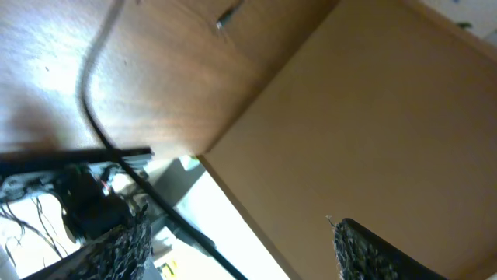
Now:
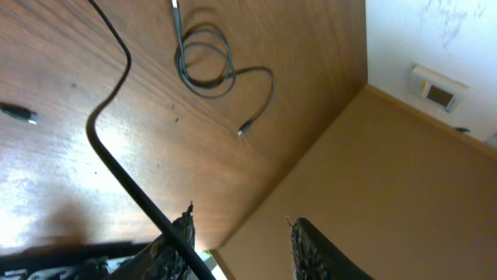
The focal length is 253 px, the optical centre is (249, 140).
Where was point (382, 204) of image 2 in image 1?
[366, 108]
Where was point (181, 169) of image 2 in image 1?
[153, 68]
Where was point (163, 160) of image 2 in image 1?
[130, 56]
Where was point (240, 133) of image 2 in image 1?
[219, 25]
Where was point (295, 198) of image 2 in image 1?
[280, 104]
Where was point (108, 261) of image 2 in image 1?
[90, 166]
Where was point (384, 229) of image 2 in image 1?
[365, 131]
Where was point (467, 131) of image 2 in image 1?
[469, 26]
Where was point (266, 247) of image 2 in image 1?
[251, 151]
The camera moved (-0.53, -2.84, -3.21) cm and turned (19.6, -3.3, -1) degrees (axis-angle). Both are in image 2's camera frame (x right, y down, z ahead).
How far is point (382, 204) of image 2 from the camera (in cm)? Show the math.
In image 1: (366, 108)
Lens distortion: small
Corrected for the turn = (366, 108) rotated by (-19.6, 3.3, 1) degrees = (386, 198)
Parallax in y = 198 − 204 = -6 px, too small to triangulate
Depth ≈ 74.8 cm
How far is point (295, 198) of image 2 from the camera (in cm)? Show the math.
In image 1: (280, 104)
Lens distortion: small
Corrected for the turn = (280, 104) rotated by (-19.6, 3.3, 1) degrees = (295, 192)
Parallax in y = 192 − 198 = -6 px, too small to triangulate
Depth ≈ 86.9 cm
